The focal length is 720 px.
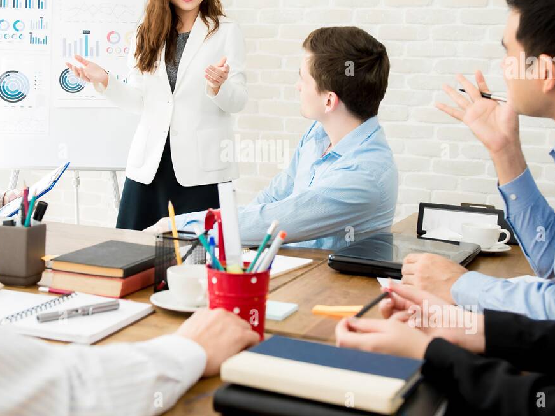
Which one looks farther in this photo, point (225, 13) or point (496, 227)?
point (225, 13)

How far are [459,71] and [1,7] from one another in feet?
7.89

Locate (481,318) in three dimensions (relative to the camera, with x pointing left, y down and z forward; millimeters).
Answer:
(-307, 166, 1097)

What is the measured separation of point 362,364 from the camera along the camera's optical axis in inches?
35.6

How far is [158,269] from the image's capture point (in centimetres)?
141

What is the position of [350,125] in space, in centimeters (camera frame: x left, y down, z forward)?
(-22, -25, 216)

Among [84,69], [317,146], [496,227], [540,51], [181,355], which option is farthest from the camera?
[84,69]

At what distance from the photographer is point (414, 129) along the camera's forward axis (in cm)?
378

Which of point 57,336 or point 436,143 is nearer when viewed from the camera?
point 57,336

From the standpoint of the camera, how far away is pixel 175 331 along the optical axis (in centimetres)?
113

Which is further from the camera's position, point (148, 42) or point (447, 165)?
point (447, 165)

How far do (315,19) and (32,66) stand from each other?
1.54m

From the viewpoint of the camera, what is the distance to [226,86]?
305 cm

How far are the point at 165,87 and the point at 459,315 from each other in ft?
7.62

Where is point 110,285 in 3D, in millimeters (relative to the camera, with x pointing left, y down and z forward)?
(314, 145, 1342)

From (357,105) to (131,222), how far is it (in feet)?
4.81

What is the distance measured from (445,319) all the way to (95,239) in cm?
109

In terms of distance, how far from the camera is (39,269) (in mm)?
1426

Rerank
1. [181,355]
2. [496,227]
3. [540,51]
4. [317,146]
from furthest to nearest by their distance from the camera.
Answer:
[317,146] > [496,227] > [540,51] > [181,355]

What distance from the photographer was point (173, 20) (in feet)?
10.6

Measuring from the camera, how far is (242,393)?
87 centimetres

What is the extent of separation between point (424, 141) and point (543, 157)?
58cm

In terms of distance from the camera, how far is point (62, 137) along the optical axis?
146 inches
